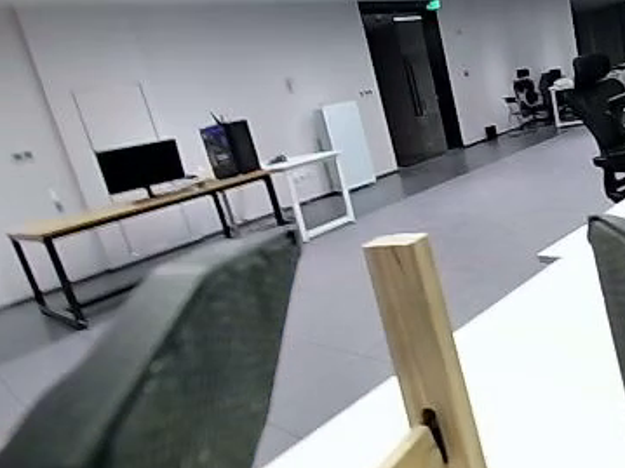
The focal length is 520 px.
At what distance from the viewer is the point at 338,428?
523 millimetres

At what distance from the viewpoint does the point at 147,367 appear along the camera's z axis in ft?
0.20

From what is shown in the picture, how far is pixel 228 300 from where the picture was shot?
75mm

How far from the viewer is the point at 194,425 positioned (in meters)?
0.07

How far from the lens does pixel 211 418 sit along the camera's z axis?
71 millimetres

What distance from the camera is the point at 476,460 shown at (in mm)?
195

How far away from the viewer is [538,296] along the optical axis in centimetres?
66.8

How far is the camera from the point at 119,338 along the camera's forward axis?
6.6 cm

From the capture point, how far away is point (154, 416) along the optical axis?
0.200 ft
